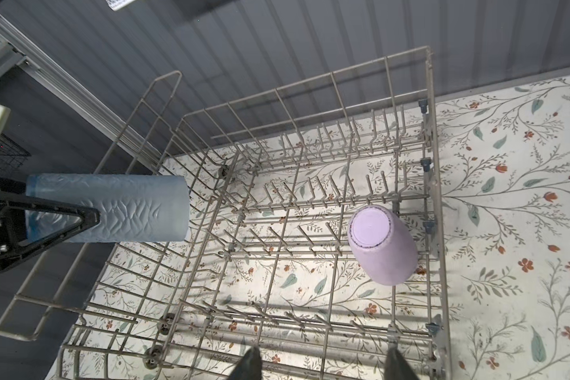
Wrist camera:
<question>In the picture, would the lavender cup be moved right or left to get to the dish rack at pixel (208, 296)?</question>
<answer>left</answer>
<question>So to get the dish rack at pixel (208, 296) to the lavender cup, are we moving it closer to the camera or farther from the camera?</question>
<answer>closer</answer>
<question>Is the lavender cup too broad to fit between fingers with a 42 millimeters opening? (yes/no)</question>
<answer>yes</answer>
